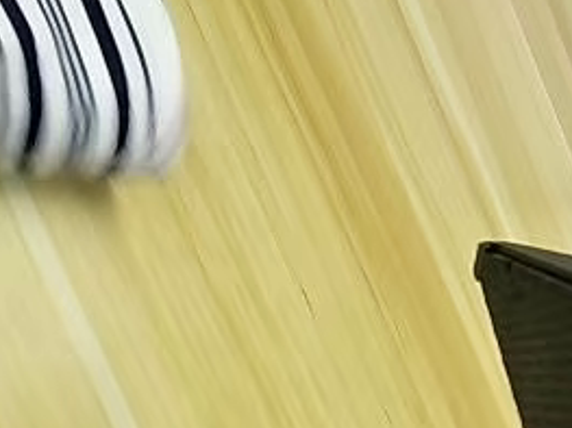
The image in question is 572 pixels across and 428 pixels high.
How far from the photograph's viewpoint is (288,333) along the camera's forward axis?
0.650 ft

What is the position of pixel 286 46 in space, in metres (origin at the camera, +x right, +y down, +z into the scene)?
(0.000, -0.059, 0.233)

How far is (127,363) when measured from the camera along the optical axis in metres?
0.155

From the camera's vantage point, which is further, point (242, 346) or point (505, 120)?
point (505, 120)

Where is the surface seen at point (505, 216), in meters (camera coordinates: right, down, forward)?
(0.103, 0.001, 0.323)

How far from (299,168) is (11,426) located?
4.88 inches

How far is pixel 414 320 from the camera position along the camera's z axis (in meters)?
0.244

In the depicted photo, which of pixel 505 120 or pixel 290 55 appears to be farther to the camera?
pixel 505 120

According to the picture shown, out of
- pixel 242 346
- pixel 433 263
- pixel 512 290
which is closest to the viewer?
pixel 512 290

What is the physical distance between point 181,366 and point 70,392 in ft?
0.107

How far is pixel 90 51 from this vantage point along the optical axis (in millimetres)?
147

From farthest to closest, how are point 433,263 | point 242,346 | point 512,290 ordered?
point 433,263
point 242,346
point 512,290

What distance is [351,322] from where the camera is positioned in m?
0.219

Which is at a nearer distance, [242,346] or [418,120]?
[242,346]

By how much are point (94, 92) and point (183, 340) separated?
67 millimetres

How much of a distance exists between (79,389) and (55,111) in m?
0.062

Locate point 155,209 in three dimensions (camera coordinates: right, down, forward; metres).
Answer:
(-0.035, -0.001, 0.173)

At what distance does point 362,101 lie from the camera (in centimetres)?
25.8

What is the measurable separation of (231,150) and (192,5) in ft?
0.157

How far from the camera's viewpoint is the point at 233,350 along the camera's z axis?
0.181m

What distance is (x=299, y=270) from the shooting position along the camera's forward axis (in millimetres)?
208

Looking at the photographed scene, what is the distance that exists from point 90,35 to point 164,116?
2.6 centimetres

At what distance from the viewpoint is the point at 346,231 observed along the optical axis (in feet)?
0.756
